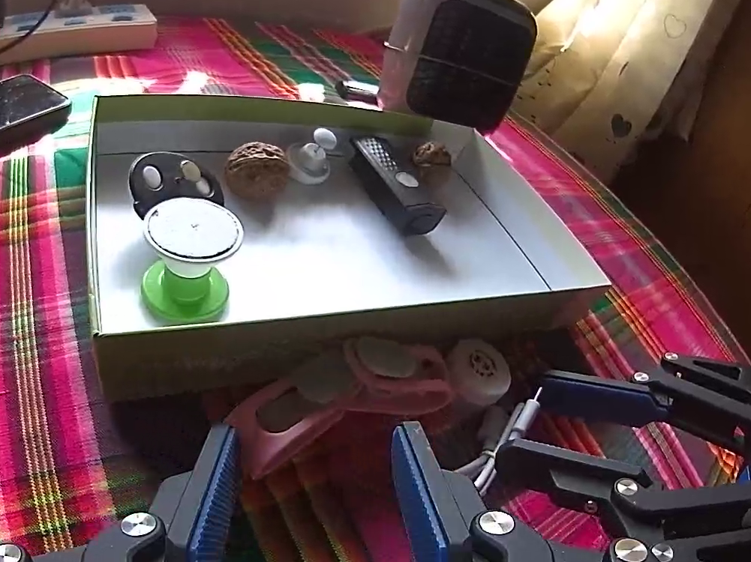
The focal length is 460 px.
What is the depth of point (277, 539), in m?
0.125
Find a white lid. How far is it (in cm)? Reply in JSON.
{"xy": [479, 375], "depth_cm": 16.5}
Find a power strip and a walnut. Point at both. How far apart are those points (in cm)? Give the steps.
Power strip: at (108, 29), depth ≈ 29.5 cm
Walnut: at (258, 168), depth ≈ 20.3 cm
Offset in the image plane ≈ 21.8 cm
Depth offset = 29.5 - 20.3 = 9.2 cm
Straight-line distance = √(offset in the image plane² + depth offset²) = √(21.8² + 9.2²) = 23.7 cm
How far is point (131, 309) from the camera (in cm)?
15.8
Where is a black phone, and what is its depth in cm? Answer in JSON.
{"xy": [7, 114], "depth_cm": 20.3}
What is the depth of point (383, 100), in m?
0.326
